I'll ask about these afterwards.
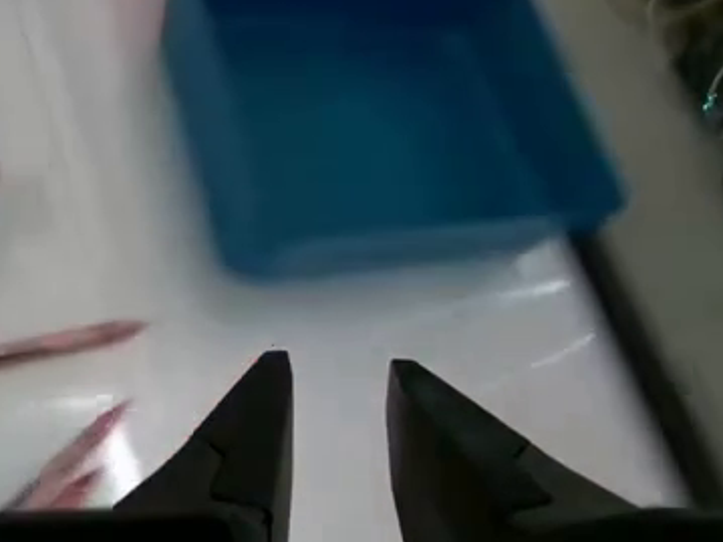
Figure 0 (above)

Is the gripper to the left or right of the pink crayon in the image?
Right
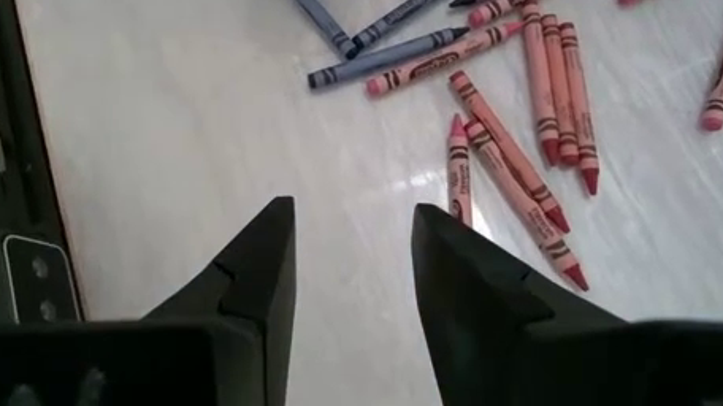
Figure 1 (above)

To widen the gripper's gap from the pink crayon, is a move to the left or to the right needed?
Left
